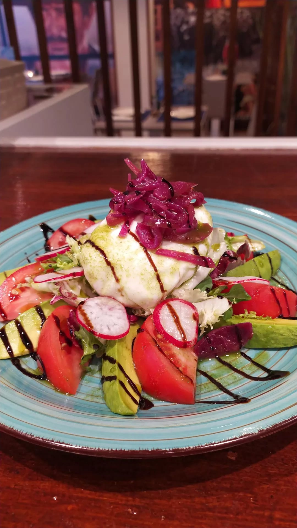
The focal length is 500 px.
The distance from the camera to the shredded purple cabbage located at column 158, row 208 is 14.4 inches.
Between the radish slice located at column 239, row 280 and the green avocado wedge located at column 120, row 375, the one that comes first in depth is the green avocado wedge.
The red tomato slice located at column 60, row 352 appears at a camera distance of 13.1 inches.
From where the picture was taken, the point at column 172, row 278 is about 14.4 inches away.
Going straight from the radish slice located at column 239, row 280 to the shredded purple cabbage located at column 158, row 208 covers 3.3 inches.
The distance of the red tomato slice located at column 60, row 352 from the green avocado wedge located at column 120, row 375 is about 1.8 inches.
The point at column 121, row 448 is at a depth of 10.2 inches.
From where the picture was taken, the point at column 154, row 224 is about 14.2 inches away.
